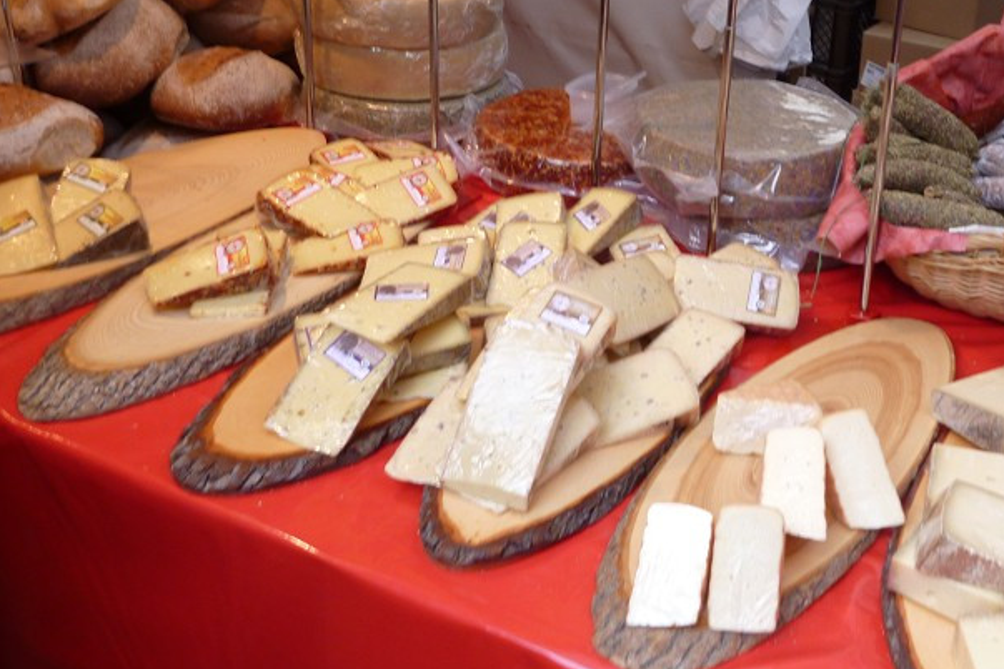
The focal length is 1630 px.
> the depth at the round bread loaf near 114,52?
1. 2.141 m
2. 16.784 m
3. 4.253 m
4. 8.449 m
1
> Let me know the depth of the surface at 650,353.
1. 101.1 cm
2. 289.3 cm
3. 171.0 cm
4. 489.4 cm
3
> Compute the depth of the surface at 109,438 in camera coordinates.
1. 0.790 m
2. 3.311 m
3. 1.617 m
3
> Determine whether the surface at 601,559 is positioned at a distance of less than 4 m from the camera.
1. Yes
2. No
1
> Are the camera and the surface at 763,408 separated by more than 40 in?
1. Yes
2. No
1
